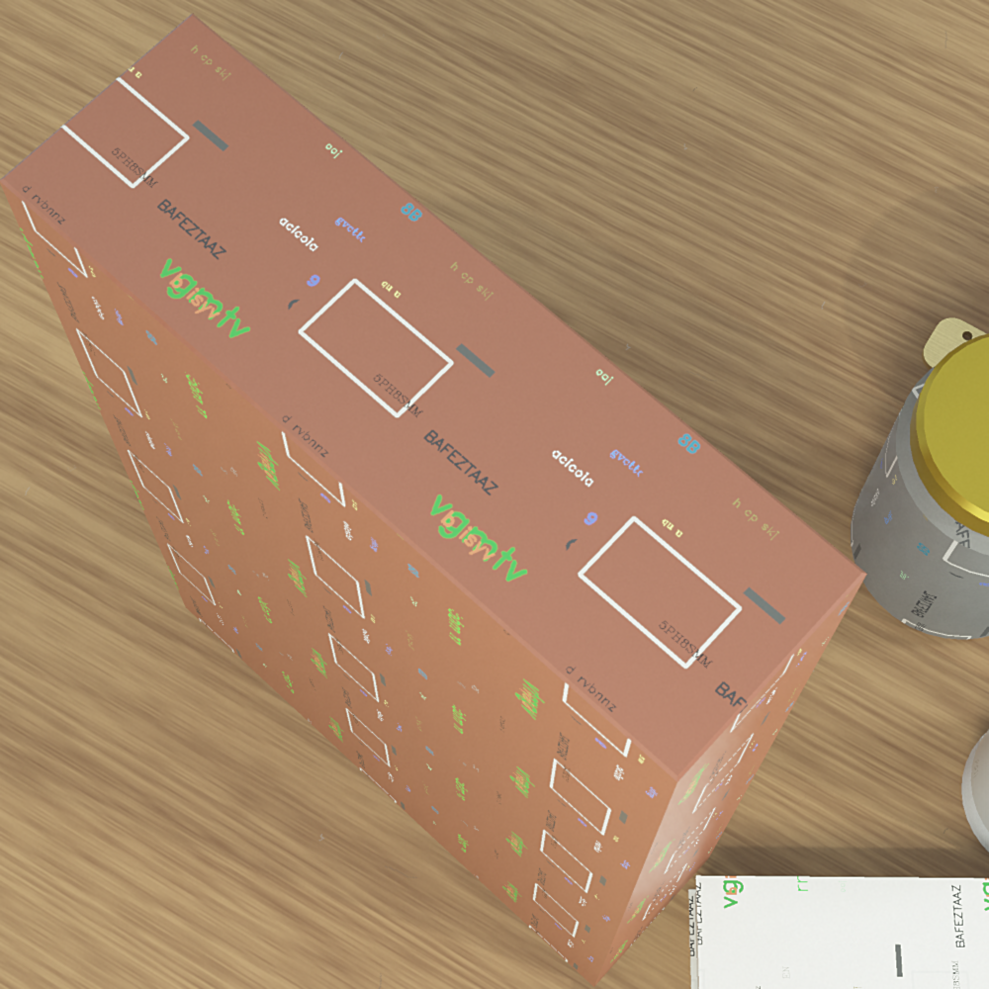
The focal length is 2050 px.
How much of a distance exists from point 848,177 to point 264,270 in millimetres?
418

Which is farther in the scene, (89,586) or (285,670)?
(89,586)

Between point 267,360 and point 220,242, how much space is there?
30mm

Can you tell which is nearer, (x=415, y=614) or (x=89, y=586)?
(x=415, y=614)

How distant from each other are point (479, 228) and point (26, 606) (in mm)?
226

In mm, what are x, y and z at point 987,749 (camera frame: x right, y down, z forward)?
(166, 86, 690)

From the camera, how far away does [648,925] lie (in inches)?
27.54

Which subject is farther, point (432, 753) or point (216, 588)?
point (216, 588)

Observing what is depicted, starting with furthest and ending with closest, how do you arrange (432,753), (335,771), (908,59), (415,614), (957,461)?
(908,59) → (335,771) → (957,461) → (432,753) → (415,614)

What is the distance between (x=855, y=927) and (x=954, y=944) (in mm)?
33

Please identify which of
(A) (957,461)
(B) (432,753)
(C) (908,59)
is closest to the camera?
(B) (432,753)

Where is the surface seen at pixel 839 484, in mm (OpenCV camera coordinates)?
(128, -4, 764)

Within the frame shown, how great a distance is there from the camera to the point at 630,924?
2.010 ft

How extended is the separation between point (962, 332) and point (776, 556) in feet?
1.269

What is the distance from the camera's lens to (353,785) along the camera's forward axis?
2.369 feet

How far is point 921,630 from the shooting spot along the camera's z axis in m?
0.737

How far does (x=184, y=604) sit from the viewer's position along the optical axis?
0.741 meters

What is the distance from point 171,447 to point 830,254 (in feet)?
1.142

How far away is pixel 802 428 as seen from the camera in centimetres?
77.2

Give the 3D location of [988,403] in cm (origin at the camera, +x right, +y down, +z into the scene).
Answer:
(15.7, -2.9, 65.2)

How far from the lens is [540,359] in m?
0.438

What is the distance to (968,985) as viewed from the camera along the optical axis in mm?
673

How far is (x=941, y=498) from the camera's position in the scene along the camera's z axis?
649mm
